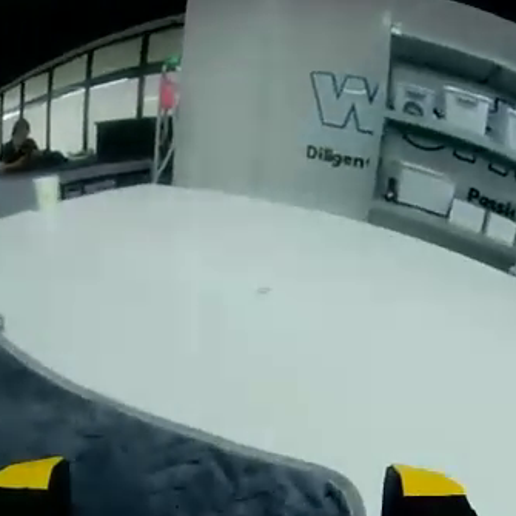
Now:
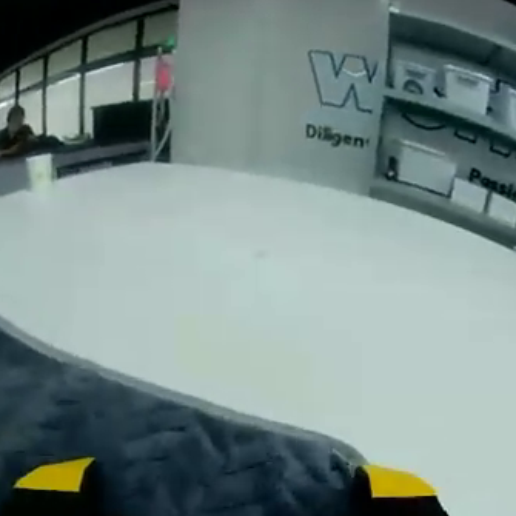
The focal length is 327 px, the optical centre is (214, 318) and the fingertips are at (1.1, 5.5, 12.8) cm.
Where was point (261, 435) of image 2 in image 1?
[264, 467]
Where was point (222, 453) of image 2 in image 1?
[231, 482]
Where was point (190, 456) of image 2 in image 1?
[203, 486]
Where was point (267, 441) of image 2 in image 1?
[270, 472]
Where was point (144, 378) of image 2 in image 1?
[159, 414]
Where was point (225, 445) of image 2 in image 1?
[235, 476]
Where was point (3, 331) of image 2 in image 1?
[27, 367]
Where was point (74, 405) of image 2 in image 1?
[100, 440]
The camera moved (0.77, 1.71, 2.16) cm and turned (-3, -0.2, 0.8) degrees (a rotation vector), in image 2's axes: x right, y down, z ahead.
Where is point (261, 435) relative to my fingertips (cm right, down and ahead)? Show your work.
Match in image 1: (264, 467)
Lens distortion: too large to triangulate
Depth by eye ≈ 14.6 cm
Right of the camera ≈ 2.2 cm
Down from the camera ≈ 5.5 cm
Offset = (right, down, depth) − fingertips = (2.2, 5.5, 14.6) − (1.1, 5.5, 12.8) = (1.1, 0.0, 1.8) cm
Would closing now pinch that exact spot? no
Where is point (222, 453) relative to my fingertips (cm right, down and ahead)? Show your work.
Match in image 1: (231, 482)
Lens distortion: too large to triangulate
Depth by eye ≈ 13.7 cm
Right of the camera ≈ 0.3 cm
Down from the camera ≈ 6.0 cm
Offset = (right, down, depth) − fingertips = (0.3, 6.0, 13.7) − (1.1, 5.5, 12.8) = (-0.8, 0.5, 0.9) cm
Would closing now pinch that exact spot? maybe
